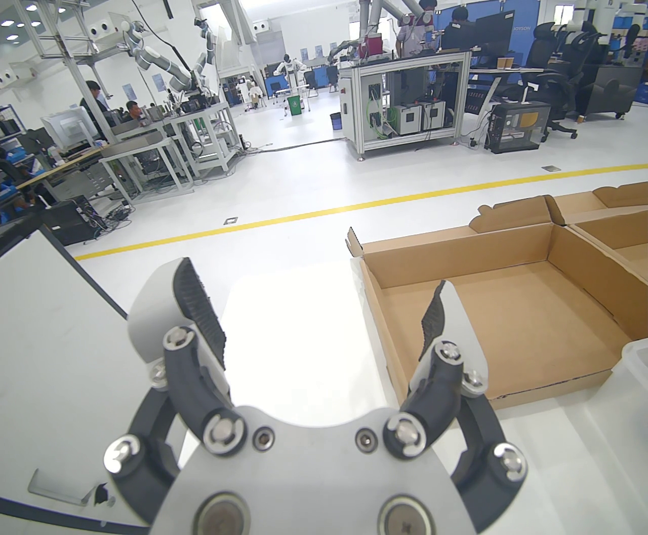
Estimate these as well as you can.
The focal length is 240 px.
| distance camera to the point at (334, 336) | 0.361 m. |
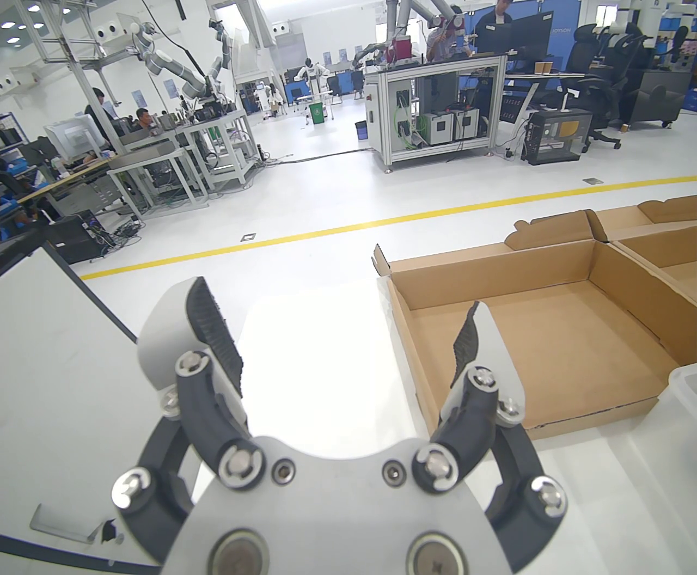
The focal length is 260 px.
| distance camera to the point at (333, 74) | 5.415 m. |
